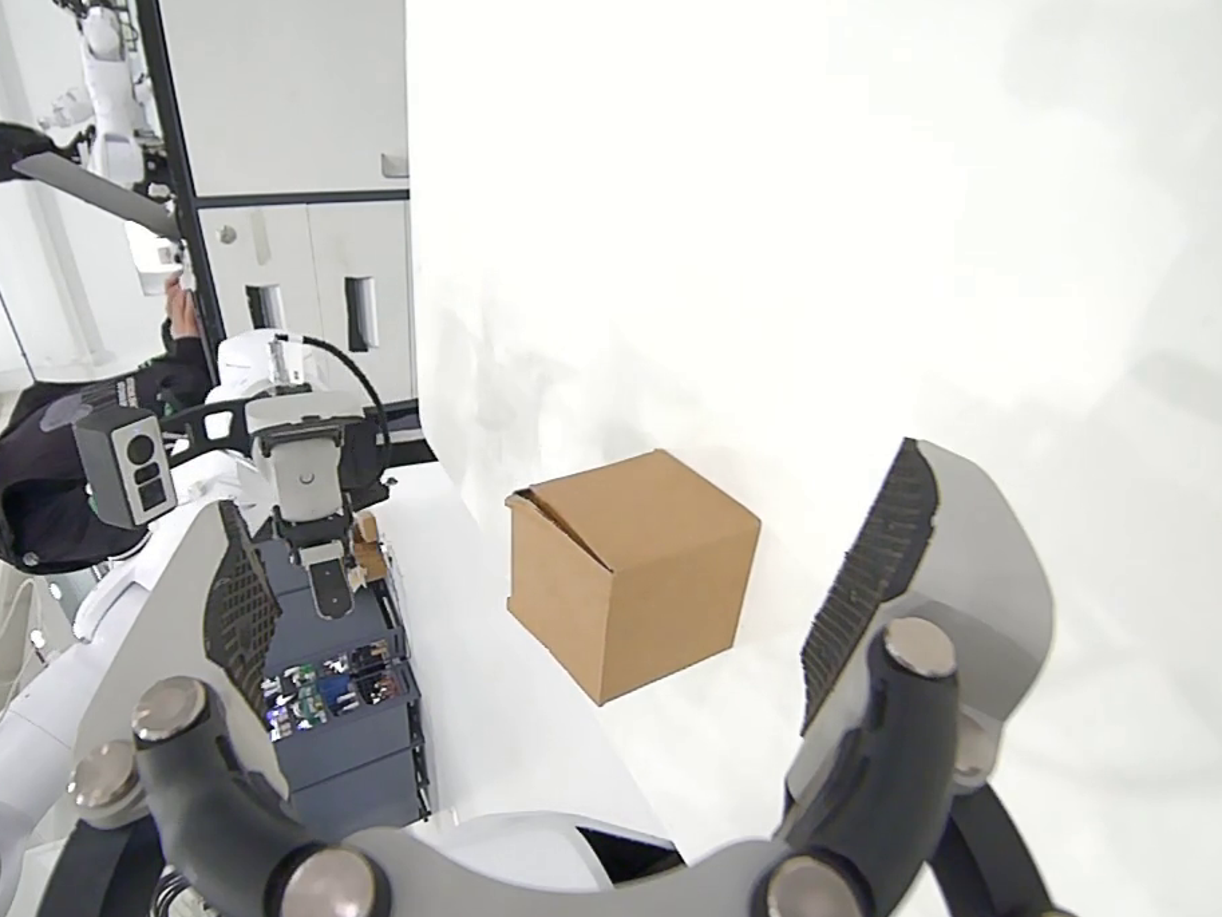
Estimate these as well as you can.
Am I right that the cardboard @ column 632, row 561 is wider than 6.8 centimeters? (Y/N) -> Y.
